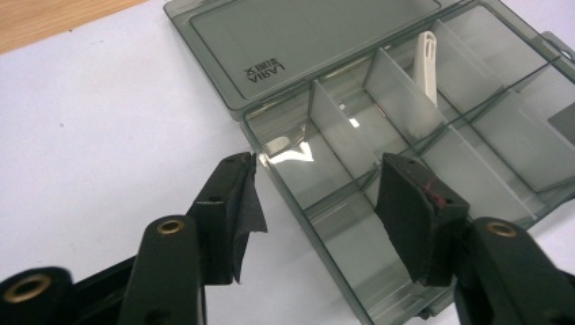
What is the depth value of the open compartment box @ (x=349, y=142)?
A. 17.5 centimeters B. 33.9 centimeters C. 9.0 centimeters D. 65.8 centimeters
A.

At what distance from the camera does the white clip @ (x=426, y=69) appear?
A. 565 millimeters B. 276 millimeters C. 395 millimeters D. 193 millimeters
D.

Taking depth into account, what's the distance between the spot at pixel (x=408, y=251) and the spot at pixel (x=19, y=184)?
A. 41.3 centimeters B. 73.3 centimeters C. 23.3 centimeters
C.

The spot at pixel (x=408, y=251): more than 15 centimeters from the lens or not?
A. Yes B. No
B.

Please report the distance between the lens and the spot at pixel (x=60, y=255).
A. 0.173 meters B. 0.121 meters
A.

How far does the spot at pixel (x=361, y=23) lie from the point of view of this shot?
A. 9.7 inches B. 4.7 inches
A.

